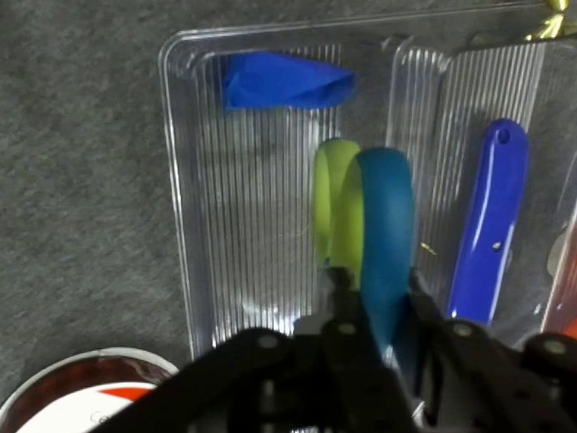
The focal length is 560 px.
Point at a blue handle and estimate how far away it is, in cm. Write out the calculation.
Position in the image: (503, 165)
Edges: (467, 215), (514, 226)
Span in the image = sqrt((514 - 467)^2 + (226 - 215)^2) = 48 px
Actual span: about 2.3 cm
Depth = focal length * actual span / span in the image = 560 * 2.3 / 48 = 26.8 cm
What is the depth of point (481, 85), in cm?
24.2
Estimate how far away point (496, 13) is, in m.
0.27
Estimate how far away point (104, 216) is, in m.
0.23
